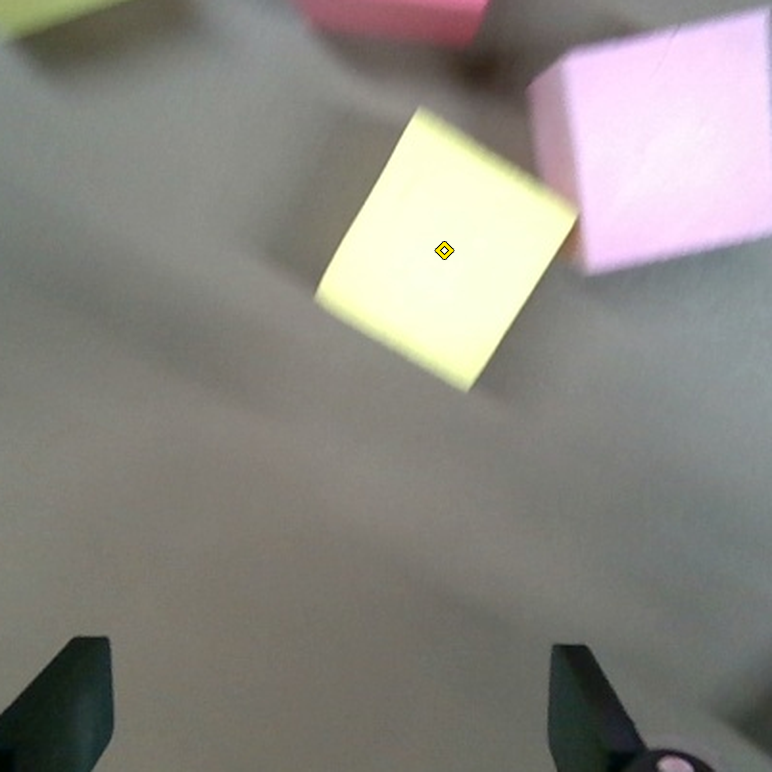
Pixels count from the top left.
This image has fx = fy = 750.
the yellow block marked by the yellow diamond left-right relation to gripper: Right.
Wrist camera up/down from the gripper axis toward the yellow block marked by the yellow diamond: Up.
